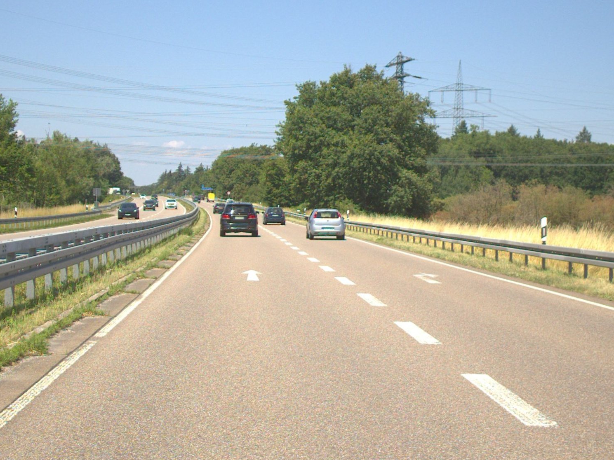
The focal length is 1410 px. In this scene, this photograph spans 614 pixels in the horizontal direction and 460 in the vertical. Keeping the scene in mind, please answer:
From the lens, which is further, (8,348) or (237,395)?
(8,348)

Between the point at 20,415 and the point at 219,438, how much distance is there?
1707mm

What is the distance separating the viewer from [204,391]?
11.7 meters

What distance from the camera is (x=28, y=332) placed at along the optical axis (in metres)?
15.2

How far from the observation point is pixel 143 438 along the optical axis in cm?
926

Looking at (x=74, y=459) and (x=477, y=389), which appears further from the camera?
(x=477, y=389)

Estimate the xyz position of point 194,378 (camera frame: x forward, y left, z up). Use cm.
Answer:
(1250, 99, -131)

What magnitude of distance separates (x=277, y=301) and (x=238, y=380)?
34.2ft

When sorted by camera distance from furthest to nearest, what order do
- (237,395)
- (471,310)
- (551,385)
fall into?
(471,310)
(551,385)
(237,395)

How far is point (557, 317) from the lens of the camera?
2031cm

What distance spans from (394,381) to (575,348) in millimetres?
4082

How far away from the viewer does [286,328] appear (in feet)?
58.7

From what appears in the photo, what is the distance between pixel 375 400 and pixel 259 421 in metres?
1.37

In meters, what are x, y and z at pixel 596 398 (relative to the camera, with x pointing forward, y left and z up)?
(11.70, -2.38, -1.38)

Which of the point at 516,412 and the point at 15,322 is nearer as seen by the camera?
the point at 516,412

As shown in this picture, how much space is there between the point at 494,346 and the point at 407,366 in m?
2.38

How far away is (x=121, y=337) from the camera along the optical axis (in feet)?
53.7

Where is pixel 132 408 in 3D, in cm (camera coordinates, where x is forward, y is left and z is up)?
(1055, 131, -133)

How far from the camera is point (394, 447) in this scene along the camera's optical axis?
29.6 feet

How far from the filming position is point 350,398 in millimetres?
11377

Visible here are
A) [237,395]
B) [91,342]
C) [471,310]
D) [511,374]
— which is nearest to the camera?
[237,395]

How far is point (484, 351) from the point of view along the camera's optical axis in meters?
15.3

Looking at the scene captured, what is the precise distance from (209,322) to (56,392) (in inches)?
286
